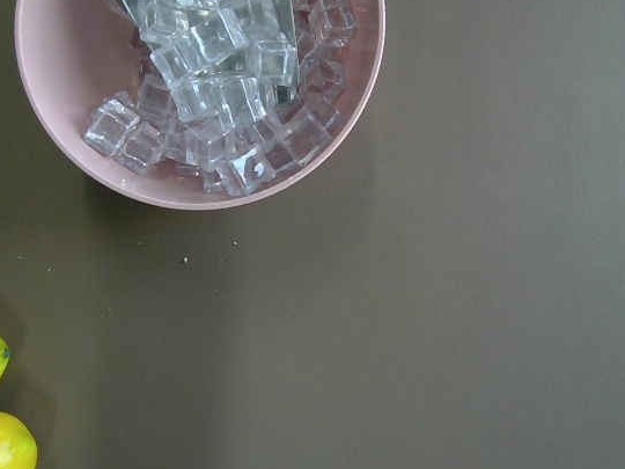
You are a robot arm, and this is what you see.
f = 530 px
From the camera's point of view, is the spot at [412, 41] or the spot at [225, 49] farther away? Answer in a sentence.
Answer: The spot at [412, 41] is more distant.
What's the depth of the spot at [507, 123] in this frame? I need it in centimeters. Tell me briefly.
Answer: Roughly 37.4 centimetres.
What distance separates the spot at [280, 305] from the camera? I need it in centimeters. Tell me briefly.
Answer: 37.7 centimetres or so.
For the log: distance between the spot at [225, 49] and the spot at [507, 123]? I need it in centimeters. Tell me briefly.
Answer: Around 20.4 centimetres.
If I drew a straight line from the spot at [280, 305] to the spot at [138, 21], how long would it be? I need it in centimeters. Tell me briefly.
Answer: About 20.2 centimetres.
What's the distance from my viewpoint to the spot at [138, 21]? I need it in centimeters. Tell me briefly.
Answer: 29.3 centimetres.
